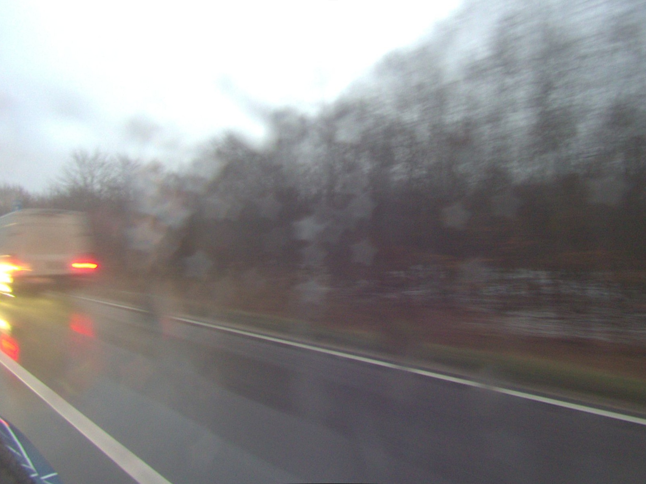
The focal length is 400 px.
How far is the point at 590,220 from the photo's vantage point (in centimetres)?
1035

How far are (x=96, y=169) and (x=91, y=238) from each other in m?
35.2

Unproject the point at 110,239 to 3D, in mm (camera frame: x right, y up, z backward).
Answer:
(-5680, 69, -10958)

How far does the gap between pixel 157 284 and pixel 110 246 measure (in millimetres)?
14265

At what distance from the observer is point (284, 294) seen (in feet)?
52.2

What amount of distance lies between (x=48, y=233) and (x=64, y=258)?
0.70 meters

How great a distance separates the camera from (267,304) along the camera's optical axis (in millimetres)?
15626

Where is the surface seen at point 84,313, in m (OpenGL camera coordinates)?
(-6.01, -1.77, -10.37)

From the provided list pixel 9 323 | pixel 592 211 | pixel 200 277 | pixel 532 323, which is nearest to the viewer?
pixel 9 323

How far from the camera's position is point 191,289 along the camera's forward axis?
2035cm

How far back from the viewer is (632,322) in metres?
12.7

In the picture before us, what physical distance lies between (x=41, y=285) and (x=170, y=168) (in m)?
31.1

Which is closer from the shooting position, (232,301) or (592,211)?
(592,211)

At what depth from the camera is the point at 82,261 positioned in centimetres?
1050

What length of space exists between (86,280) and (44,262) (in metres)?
1.02

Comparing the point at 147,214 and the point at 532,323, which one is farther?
the point at 147,214

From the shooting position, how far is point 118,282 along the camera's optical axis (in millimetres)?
10935

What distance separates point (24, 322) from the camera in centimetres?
909

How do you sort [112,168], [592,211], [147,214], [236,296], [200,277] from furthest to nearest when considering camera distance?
1. [112,168]
2. [147,214]
3. [200,277]
4. [236,296]
5. [592,211]

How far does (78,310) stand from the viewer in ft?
33.9

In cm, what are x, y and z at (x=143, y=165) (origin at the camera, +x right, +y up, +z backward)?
(-1731, 719, -3959)

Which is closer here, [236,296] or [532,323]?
[532,323]

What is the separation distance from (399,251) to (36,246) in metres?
9.72
